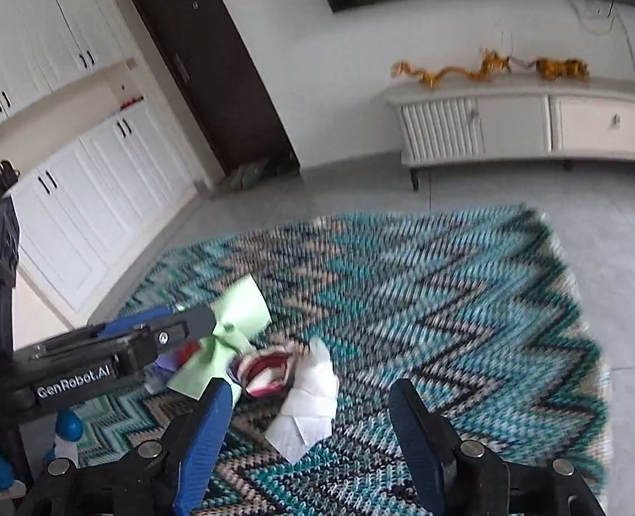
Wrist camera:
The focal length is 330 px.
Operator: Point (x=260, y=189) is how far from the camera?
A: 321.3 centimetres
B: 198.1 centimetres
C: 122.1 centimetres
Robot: B: 198.1 centimetres
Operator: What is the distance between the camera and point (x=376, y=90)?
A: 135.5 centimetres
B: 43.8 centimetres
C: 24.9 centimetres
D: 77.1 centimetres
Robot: A: 135.5 centimetres
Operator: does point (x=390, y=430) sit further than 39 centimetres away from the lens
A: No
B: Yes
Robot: A: No
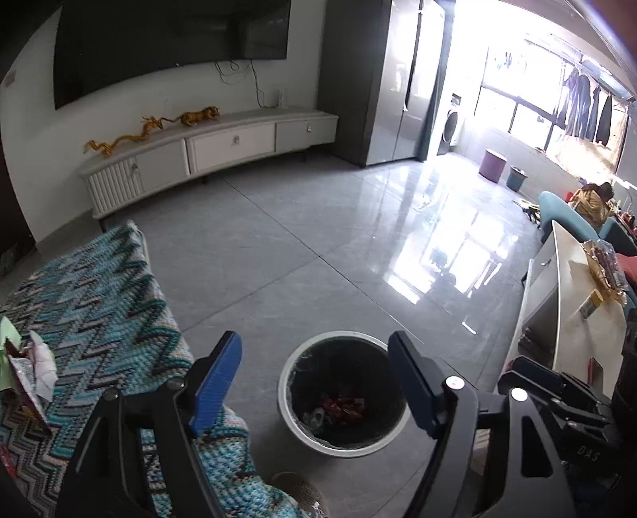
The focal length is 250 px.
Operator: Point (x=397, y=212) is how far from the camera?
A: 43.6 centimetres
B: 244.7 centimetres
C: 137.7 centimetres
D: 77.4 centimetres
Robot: C: 137.7 centimetres
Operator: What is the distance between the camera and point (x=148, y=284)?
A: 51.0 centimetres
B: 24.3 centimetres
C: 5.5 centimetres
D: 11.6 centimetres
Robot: B: 24.3 centimetres
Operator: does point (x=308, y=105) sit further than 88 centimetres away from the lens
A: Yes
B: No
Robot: A: Yes
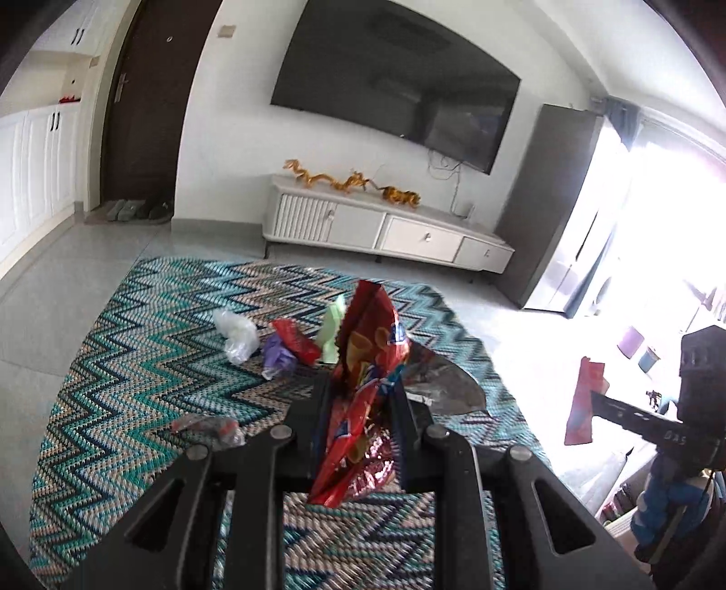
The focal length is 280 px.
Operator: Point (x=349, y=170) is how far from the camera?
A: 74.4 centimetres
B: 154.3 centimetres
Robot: B: 154.3 centimetres
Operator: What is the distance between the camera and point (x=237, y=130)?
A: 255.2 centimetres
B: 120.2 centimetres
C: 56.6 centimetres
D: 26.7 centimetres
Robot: B: 120.2 centimetres
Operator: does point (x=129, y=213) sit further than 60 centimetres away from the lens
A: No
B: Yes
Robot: B: Yes
